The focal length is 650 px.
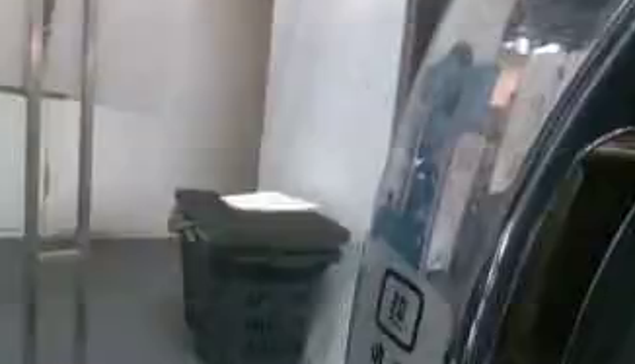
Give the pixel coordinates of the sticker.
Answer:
[392, 326]

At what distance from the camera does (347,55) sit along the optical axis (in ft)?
5.81

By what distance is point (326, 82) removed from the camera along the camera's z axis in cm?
183.2

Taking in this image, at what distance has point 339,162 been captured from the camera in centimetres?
174.6

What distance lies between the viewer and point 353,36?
175.6 cm

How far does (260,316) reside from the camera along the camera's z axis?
1.66 meters
